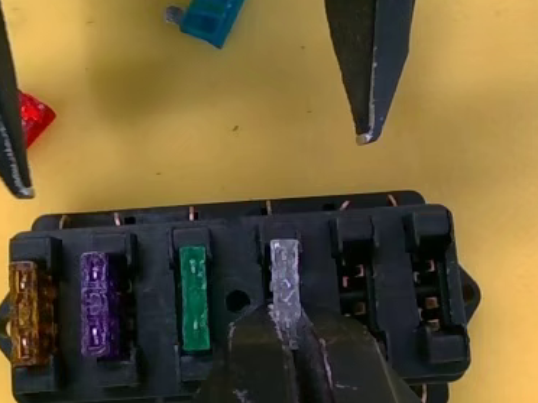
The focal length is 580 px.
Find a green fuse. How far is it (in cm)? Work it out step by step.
Location: (193, 257)
Endpoints: (191, 246), (196, 349)
Apparent span = √((196 - 191)² + (349 - 246)²) = 103 px
Actual span ≈ 1.9 cm
Depth = focal length × actual span / apparent span = 580 × 1.9 / 103 = 10.7 cm
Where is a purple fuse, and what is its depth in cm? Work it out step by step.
Location: (99, 279)
Endpoints: (101, 253), (101, 357)
Apparent span = 357 - 253 = 104 px
Actual span ≈ 1.9 cm
Depth = focal length × actual span / apparent span = 580 × 1.9 / 104 = 10.6 cm
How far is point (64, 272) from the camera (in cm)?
11.5
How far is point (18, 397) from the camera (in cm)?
11.1
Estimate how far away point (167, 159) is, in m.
0.15
